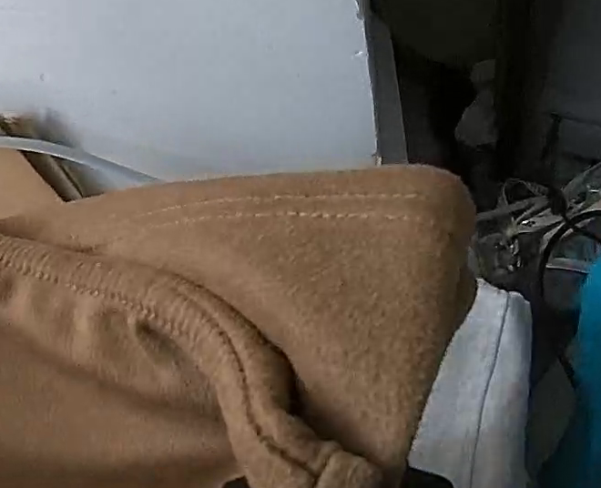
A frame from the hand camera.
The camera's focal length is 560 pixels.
Prompt: For the log: distance between point [446, 414] and point [166, 449] (cm)? Round it.
Response: 15

Prompt: Depth check: which is nearer the camera, point [446, 414] or point [52, 197]?
Response: point [446, 414]

Prompt: What's the camera depth reading for point [536, 278] (cm)? Round it.
Response: 41

